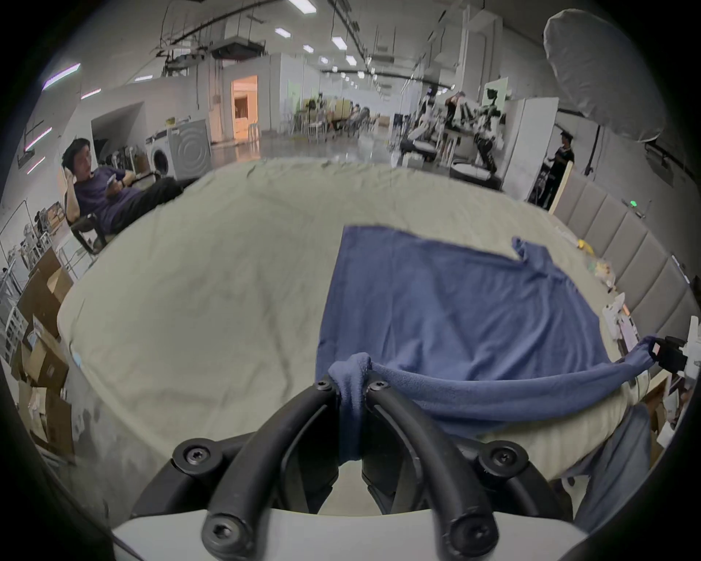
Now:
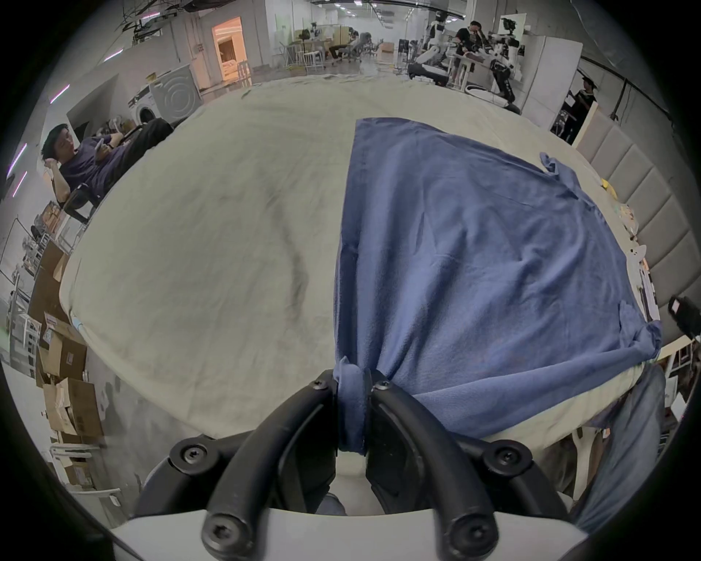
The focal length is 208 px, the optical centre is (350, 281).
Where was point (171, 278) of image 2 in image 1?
[180, 358]
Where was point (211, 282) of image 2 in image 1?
[216, 372]
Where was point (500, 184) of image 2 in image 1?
[464, 287]
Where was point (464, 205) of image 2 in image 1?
[425, 317]
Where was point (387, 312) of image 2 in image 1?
hidden
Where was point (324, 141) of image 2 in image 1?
[313, 249]
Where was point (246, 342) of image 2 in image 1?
[245, 424]
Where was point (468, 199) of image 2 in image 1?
[431, 310]
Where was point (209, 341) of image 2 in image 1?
[213, 418]
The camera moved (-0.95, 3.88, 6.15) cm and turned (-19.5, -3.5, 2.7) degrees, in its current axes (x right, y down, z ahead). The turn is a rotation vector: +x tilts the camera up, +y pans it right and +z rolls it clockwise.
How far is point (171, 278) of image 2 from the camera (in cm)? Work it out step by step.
Same point in image 1: (180, 358)
Lens distortion: too large to triangulate
Depth ~ 16.7 cm
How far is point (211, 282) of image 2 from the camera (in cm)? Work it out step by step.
Same point in image 1: (216, 372)
Lens distortion: too large to triangulate
Depth ~ 16.5 cm
